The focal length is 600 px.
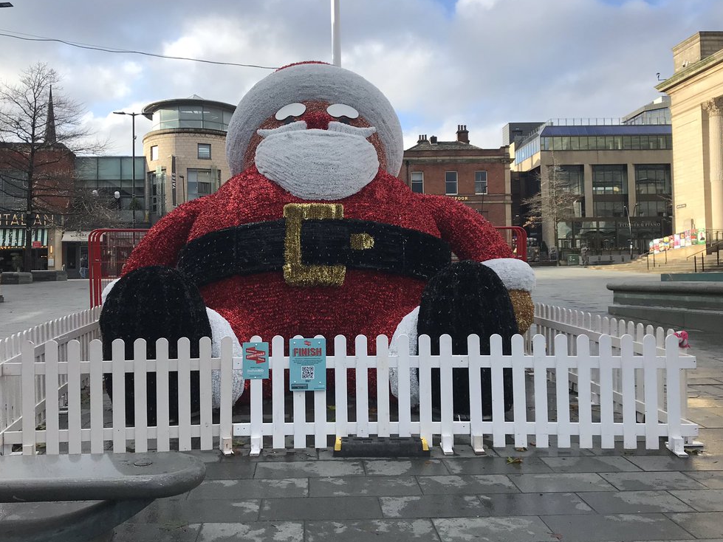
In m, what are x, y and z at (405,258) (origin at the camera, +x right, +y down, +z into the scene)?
(0.38, -0.11, 5.20)

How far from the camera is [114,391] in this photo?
406 centimetres

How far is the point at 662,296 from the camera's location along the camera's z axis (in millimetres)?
12626

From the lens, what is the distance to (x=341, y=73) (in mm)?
5897

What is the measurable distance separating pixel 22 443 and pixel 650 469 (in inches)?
166

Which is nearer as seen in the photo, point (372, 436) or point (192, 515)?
point (192, 515)

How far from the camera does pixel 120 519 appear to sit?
9.02 feet

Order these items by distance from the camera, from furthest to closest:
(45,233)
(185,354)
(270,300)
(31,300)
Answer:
(45,233) → (31,300) → (270,300) → (185,354)

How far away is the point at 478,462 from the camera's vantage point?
4.08 m

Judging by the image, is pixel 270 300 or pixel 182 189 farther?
pixel 182 189

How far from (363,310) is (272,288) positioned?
790 millimetres

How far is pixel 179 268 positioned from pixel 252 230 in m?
0.87

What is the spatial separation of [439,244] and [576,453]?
2056 millimetres

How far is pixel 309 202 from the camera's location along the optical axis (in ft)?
17.1

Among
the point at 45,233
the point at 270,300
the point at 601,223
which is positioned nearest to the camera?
the point at 270,300

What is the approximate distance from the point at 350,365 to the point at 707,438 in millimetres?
2804

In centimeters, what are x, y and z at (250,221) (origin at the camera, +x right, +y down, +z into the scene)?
(-97, -44, 520)

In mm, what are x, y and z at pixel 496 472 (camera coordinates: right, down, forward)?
(852, 1275, 3890)

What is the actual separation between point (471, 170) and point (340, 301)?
46920mm

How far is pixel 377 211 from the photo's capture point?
5.25 meters

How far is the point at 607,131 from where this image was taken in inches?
2516

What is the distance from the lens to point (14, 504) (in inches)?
122

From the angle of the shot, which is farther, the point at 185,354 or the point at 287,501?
the point at 185,354
